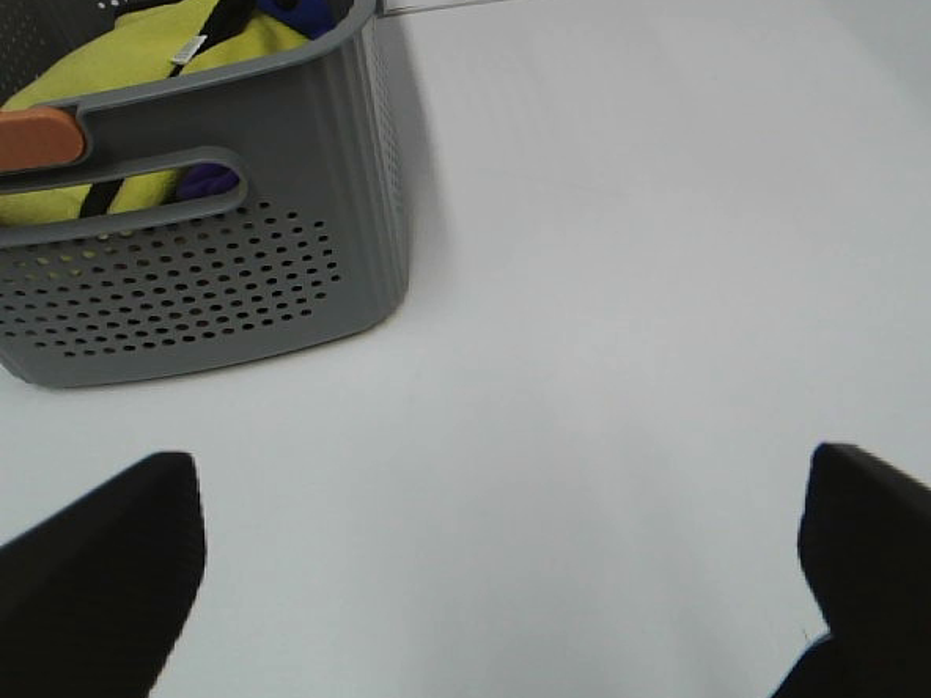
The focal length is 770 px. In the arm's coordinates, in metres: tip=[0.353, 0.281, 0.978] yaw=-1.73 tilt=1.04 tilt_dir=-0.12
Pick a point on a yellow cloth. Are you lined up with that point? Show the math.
Yellow cloth: at (159, 49)
Where the gripper would land if lowered straight down: below the image
Offset right in the image ≈ -0.208 m
Offset up in the image ≈ 0.355 m
Image right, in the arm's axes = (cos(yaw), sin(yaw)) = (cos(-1.73), sin(-1.73)) = (-0.159, -0.987)
Image up, in the arm's axes = (-sin(yaw), cos(yaw)) = (0.987, -0.159)
Move = offset right * image right + offset up * image up = -0.208 * (-0.159, -0.987) + 0.355 * (0.987, -0.159) = (0.383, 0.149) m
Target = tip + move = (0.353, 0.281) + (0.383, 0.149) = (0.736, 0.430) m
Length of the move = sqrt(0.383^2 + 0.149^2) = 0.411 m
Lined up (within 0.02 m)? 0.411 >= 0.02, so no
